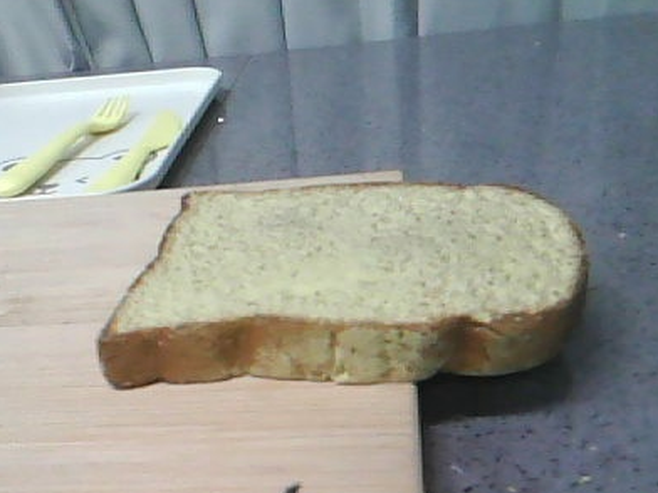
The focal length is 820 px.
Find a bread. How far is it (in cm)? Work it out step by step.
Pixel: (351, 282)
Edge pixels: (132, 286), (587, 280)
Size in the image = √((587 - 132)² + (286 - 280)²) = 455 px
Actual size ≈ 13.9 cm
Depth = focal length · actual size / size in the image = 820 · 13.9 / 455 = 25.1 cm
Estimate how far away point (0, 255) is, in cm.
34.7
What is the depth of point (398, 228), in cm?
28.4
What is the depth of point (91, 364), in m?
0.265
